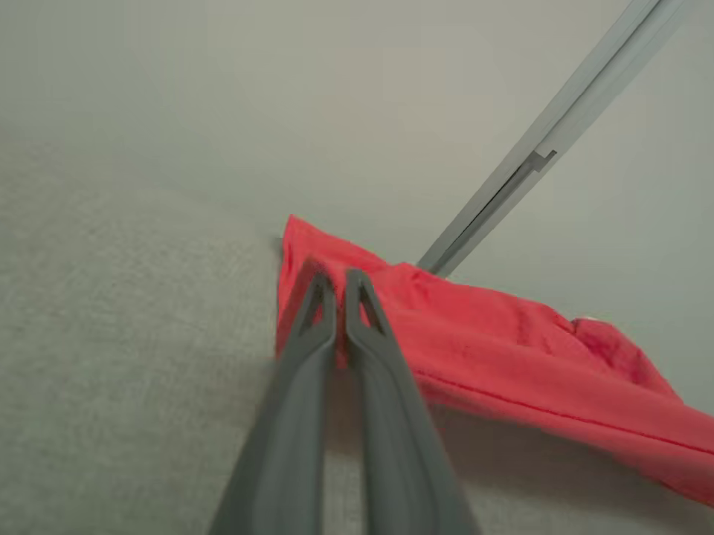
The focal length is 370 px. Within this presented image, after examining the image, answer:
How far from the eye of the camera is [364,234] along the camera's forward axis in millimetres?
588

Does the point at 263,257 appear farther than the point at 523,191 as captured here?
No

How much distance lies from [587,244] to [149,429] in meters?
0.643

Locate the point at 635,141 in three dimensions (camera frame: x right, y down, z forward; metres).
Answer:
(0.382, -0.173, 0.489)

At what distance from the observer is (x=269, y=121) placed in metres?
0.487

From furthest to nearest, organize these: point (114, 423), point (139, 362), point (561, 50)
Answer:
point (561, 50), point (139, 362), point (114, 423)

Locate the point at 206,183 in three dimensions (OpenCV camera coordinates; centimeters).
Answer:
(-22.9, -12.7, 54.2)

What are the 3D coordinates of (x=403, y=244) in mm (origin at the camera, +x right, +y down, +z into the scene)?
(76, -39, 598)

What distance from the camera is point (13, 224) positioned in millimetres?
177

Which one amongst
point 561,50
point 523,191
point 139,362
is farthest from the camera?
point 523,191

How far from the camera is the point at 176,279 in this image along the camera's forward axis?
0.666 feet

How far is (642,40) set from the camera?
1.385 feet

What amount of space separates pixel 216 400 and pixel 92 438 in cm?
4.7

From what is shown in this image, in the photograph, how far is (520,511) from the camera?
0.671ft

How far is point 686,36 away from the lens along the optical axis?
1.360 ft

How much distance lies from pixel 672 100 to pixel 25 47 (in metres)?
0.848

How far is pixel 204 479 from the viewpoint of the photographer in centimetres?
13.4

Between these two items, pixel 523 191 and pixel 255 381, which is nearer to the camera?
pixel 255 381

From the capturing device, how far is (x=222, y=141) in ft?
1.654

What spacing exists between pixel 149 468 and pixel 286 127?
1.478 ft

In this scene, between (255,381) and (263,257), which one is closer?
(255,381)

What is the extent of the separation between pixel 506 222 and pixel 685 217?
274 mm

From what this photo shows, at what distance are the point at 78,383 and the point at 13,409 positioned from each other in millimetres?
21
